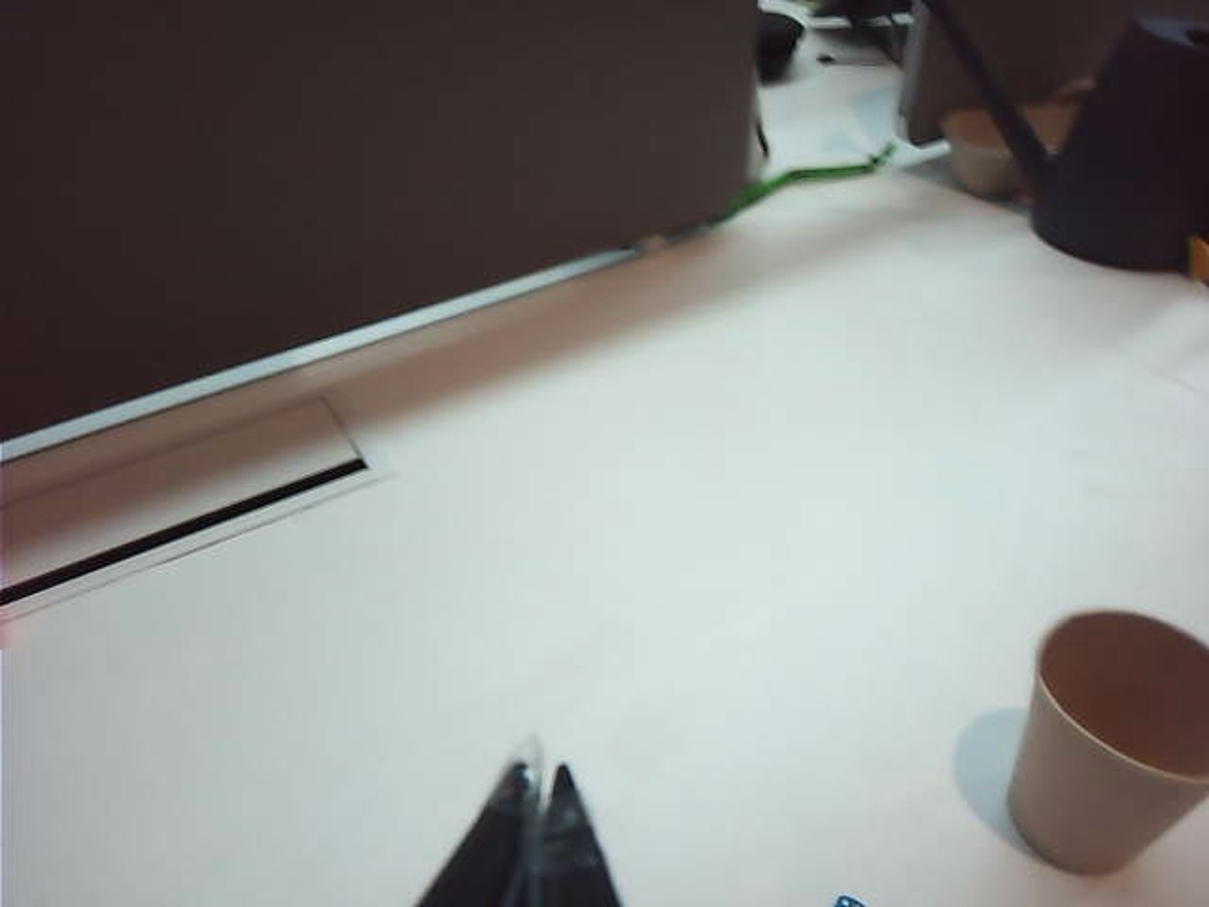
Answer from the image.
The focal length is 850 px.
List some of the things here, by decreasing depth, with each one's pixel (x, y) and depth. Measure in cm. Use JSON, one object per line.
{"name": "green cable", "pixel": [762, 189], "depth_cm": 85.5}
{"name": "black watering can", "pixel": [1128, 186], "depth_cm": 70.2}
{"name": "dark gray divider panel", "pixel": [189, 189], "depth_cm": 52.2}
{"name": "brown paper cup", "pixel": [1179, 787], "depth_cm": 29.3}

